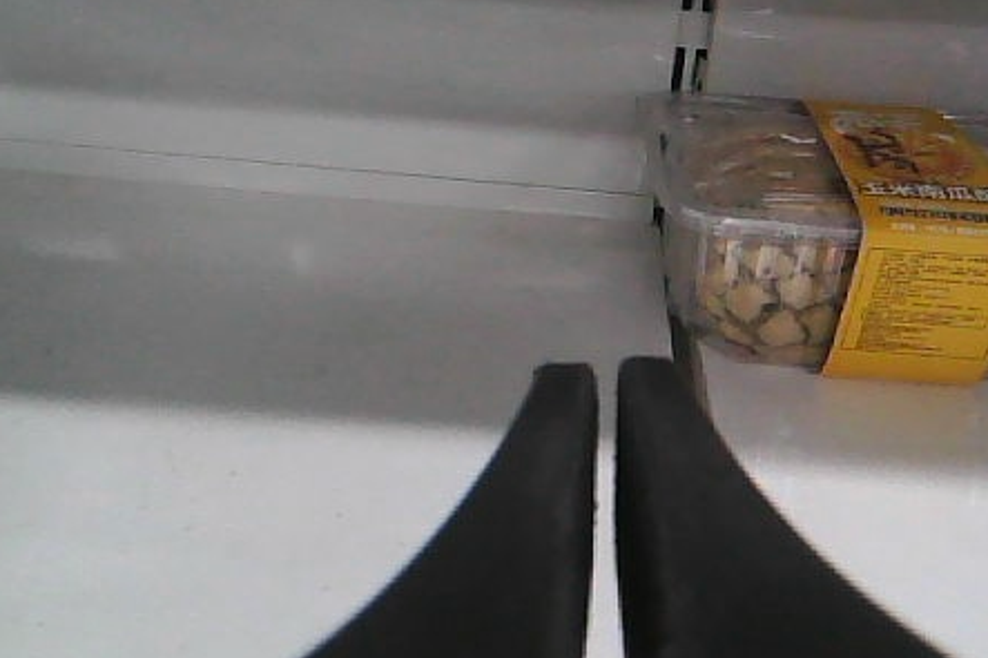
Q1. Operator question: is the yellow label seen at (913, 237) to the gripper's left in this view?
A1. No.

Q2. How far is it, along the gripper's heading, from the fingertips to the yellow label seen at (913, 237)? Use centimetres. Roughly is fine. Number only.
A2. 32

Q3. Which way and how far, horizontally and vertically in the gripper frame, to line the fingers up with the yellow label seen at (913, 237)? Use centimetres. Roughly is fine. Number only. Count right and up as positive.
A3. (13, -12)

